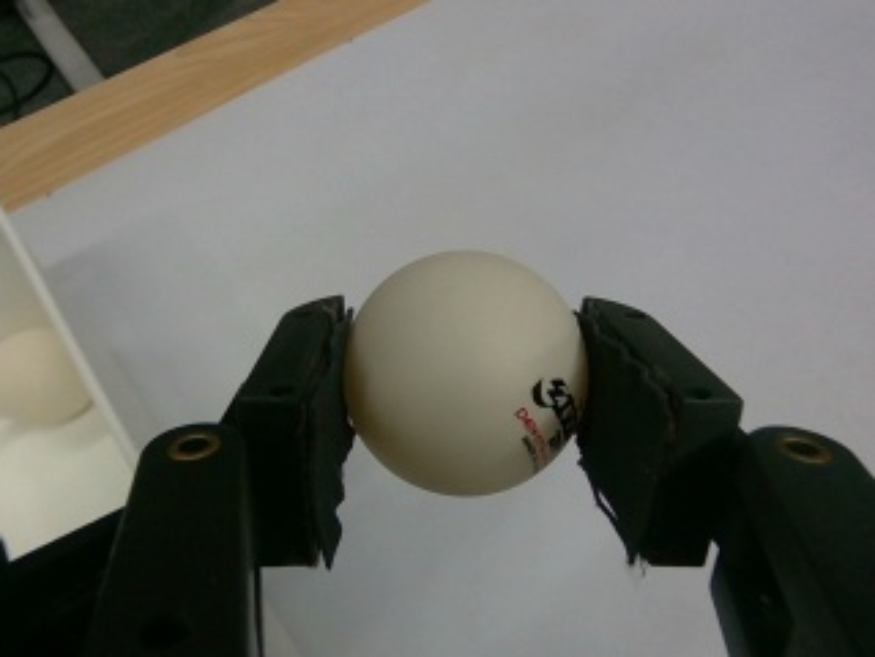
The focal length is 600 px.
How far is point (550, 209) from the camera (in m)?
0.303
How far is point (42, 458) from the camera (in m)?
0.238
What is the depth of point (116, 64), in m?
1.350
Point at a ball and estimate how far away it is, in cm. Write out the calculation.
Position in the image: (34, 390)
Opposite edges: (8, 337), (51, 422)
Size in pixels = sqrt((51 - 8)^2 + (422 - 337)^2) = 95 px
Physical size: about 3.7 cm
Depth = focal length * physical size / size in pixels = 600 * 3.7 / 95 = 23.4 cm
